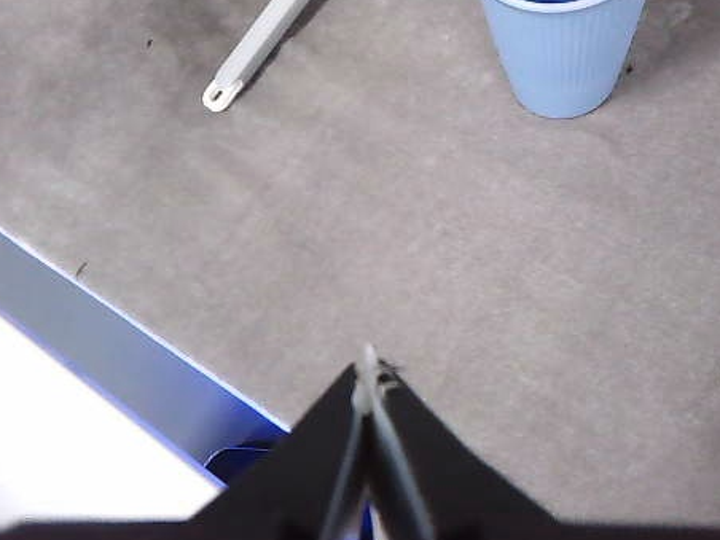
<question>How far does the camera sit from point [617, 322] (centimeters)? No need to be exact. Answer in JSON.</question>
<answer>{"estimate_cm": 34}</answer>
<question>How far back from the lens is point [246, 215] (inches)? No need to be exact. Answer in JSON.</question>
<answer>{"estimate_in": 16}</answer>
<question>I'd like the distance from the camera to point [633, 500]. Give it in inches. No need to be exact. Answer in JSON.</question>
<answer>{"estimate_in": 12}</answer>
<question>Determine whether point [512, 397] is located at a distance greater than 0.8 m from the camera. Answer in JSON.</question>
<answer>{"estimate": false}</answer>
